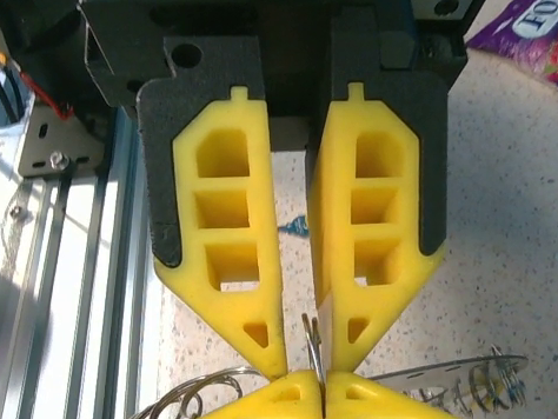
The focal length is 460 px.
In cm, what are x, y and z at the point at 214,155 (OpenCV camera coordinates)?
(-1.4, -1.2, 10.2)

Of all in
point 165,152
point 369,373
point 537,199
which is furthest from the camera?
point 537,199

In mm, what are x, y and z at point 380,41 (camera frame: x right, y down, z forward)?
(22, -37, 100)

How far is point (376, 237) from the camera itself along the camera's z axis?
0.10 metres

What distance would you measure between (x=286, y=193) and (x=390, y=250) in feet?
0.83

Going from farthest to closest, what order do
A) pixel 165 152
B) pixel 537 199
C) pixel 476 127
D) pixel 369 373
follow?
pixel 476 127
pixel 537 199
pixel 369 373
pixel 165 152

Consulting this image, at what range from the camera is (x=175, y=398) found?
0.946 ft

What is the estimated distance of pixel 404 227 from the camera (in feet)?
0.32

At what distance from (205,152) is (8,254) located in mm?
315

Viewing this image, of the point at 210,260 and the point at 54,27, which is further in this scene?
the point at 54,27

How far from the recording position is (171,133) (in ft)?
0.32

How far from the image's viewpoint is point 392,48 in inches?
3.95

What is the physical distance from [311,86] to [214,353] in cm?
22.0

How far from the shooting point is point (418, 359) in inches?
11.16

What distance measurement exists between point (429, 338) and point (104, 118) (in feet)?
1.02

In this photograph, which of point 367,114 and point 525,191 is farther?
point 525,191

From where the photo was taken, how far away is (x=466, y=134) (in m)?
0.37

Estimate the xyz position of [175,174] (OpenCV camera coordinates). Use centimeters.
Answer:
(-2.1, -0.7, 9.7)

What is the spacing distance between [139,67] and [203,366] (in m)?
0.23

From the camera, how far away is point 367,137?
10.0cm

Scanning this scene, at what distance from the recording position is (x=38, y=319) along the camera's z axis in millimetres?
326

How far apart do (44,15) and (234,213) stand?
29.7 centimetres

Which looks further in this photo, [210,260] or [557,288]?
[557,288]
